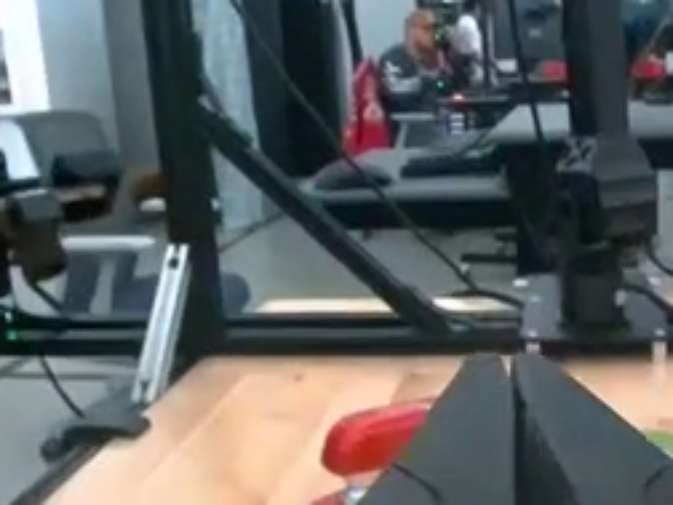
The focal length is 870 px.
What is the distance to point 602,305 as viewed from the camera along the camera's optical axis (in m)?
0.737

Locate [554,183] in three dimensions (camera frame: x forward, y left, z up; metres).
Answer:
(0.729, -0.189, 0.060)

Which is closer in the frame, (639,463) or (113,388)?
(639,463)

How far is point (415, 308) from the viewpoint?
78.0cm

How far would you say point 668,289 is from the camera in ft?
2.777

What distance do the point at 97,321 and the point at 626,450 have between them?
2.862ft

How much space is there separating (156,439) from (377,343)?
0.738 feet

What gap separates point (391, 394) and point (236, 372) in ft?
0.515

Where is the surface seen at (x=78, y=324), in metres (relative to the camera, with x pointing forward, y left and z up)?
(0.901, 0.256, -0.072)

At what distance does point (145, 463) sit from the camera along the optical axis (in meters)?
0.615

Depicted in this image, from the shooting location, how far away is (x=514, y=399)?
88 mm

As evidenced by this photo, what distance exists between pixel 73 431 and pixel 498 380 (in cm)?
62.7

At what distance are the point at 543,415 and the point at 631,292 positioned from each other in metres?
0.745

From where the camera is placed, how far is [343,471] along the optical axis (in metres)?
0.490

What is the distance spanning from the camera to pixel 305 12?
5.414 meters

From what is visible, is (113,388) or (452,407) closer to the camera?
(452,407)

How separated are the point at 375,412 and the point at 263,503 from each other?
0.097 m

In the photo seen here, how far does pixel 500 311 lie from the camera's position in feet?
2.693

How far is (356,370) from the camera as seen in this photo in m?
0.760

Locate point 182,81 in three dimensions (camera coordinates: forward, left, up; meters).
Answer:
(0.774, 0.132, 0.150)
